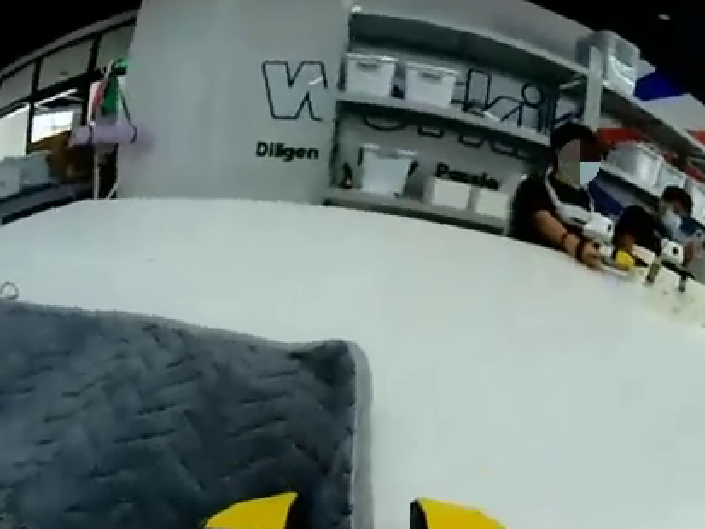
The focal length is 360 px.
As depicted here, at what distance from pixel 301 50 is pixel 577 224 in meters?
2.20

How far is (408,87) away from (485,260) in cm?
159.5

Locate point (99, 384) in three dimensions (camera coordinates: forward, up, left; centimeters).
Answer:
(13.4, -5.1, 12.0)

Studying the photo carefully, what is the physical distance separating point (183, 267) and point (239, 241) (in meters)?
0.14

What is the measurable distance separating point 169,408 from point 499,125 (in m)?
2.12

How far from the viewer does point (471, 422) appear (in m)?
0.18

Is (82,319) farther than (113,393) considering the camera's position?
Yes

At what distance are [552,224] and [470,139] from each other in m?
1.63

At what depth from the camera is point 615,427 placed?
177 mm

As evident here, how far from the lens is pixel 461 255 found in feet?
1.95

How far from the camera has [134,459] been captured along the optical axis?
0.335 ft

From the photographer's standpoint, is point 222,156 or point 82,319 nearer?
point 82,319

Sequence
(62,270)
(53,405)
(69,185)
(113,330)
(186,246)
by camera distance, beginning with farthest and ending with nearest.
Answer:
(69,185) > (186,246) > (62,270) > (113,330) > (53,405)

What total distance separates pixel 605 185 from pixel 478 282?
276.4 centimetres

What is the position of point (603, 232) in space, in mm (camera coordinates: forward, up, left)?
(760, 112, -631)

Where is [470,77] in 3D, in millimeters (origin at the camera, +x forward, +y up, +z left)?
(2336, 1427, -851)

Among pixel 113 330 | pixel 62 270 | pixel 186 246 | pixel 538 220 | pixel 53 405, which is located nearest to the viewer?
pixel 53 405

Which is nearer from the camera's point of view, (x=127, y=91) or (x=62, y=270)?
(x=62, y=270)

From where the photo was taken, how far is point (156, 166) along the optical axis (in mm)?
2416

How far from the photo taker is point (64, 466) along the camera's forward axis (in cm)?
8.7

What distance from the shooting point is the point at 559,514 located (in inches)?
4.38

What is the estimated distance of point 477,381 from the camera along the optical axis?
0.722 ft

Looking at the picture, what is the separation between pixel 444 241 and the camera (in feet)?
2.29
